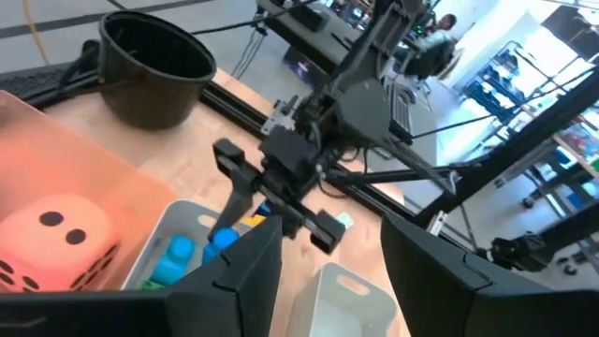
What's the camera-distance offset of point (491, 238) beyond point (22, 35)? Point (491, 238) is 1.46 meters farther back.
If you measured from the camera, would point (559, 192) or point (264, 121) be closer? Looks like point (264, 121).
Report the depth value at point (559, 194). About 3.66 meters.
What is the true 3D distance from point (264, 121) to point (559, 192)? About 4.41 meters, straight-line.
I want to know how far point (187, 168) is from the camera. Maybe 0.52 meters.
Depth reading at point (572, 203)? Looks like 3.51 meters.
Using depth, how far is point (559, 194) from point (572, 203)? I get 0.18 meters.
